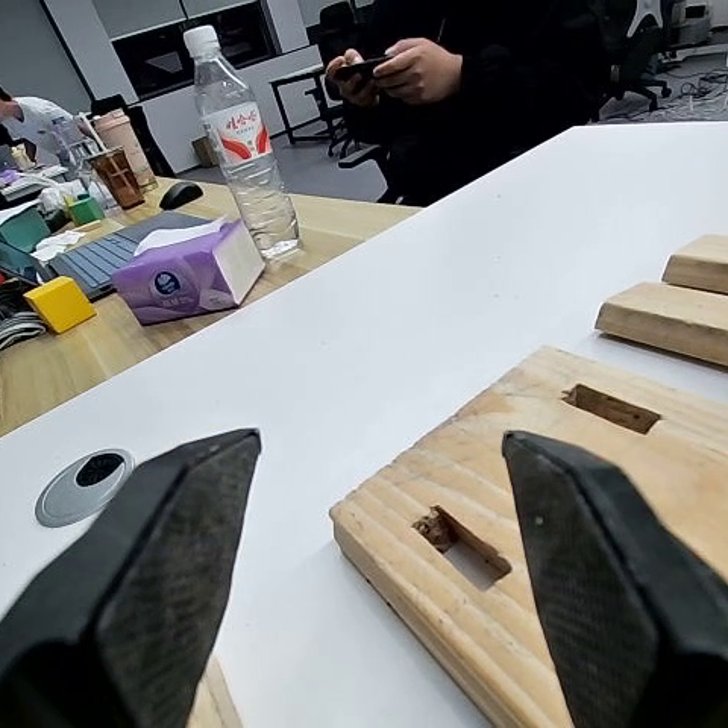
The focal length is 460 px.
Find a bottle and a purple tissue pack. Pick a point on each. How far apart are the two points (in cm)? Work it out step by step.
Bottle: pixel (231, 120), depth ≈ 47.0 cm
Purple tissue pack: pixel (205, 273), depth ≈ 43.9 cm
Offset across the image ≈ 16.6 cm
Depth offset = 47.0 − 43.9 = 3.1 cm
Straight-line distance = √(offset across the image² + depth offset²) = √(16.6² + 3.1²) = 16.9 cm
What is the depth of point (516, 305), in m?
0.323
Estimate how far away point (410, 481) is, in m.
0.192
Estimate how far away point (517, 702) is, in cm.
11.9
